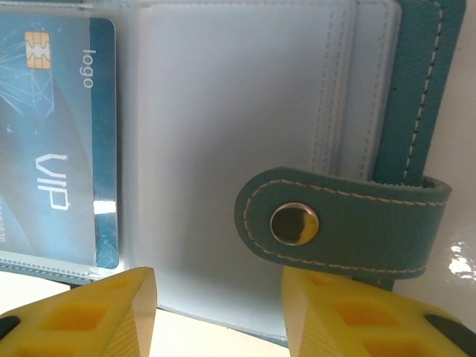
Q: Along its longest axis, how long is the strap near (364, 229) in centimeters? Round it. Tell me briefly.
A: I'd put the strap near (364, 229) at 4 cm.
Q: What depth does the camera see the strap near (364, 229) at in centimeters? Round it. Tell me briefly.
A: That's 7 cm.
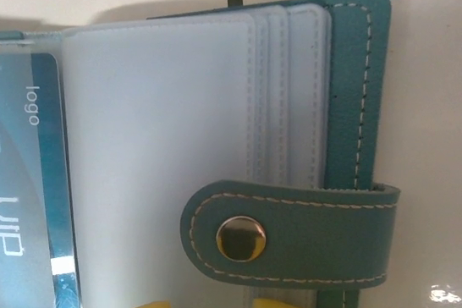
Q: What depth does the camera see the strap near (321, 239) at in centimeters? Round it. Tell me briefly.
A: That's 7 cm.
